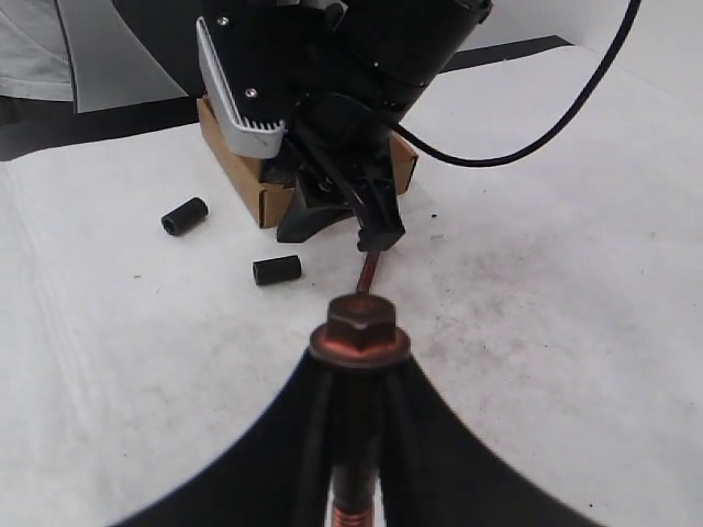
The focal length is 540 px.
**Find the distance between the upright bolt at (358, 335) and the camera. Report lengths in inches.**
The depth is 3.9 inches.

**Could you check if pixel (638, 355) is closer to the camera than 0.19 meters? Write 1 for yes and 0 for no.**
0

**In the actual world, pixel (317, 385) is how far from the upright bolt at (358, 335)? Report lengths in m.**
Around 0.011 meters, point to point.

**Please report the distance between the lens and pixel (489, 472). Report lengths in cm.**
It's roughly 7.1 centimeters from the lens.

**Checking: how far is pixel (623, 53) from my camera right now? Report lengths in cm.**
Somewhere near 79.7 centimeters.

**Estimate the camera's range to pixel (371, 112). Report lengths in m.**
It's 0.279 meters away.

